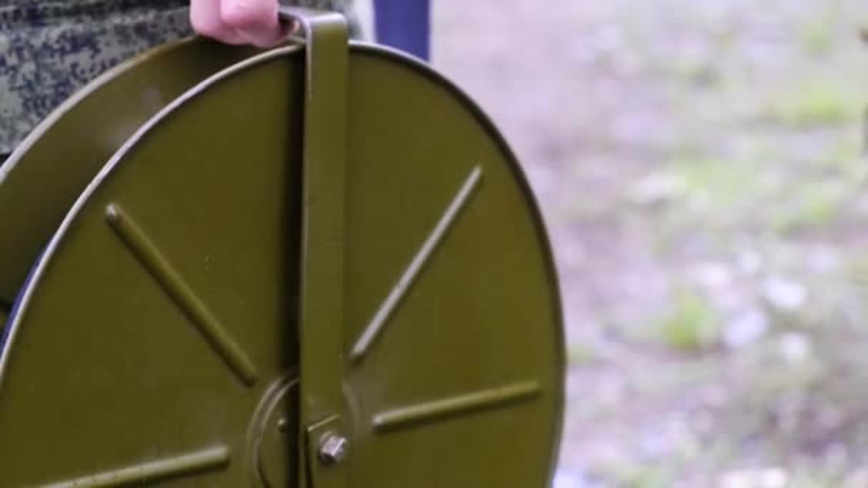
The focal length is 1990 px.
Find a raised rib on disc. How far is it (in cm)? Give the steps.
Position in the image: (416, 266)
Edges: (353, 360), (481, 169)
Span in the image = sqrt((481 - 353)^2 + (360 - 169)^2) = 230 px
Actual span: about 11.0 cm
Distance from the camera = focal length * actual span / span in the image = 1990 * 11.0 / 230 = 95.2 cm
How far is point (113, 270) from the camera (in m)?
0.881
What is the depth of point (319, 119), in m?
0.908
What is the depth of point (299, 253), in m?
0.917
